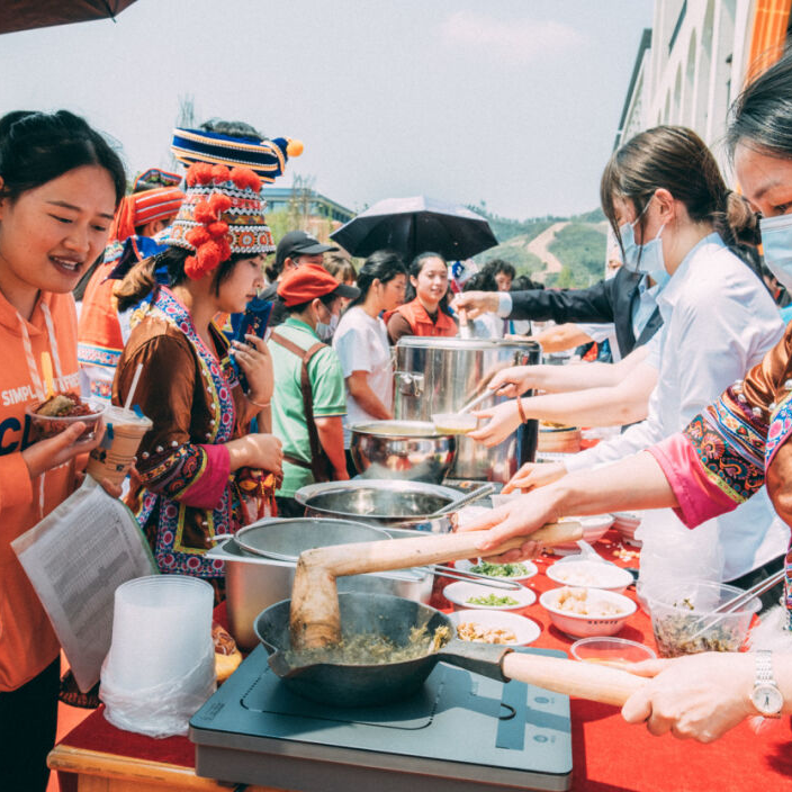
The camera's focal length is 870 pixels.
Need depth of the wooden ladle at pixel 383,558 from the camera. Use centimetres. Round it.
119 cm
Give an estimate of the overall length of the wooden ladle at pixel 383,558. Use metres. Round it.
0.40 m
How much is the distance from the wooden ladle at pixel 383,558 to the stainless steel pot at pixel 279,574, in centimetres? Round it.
18 cm
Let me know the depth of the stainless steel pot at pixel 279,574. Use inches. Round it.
50 in
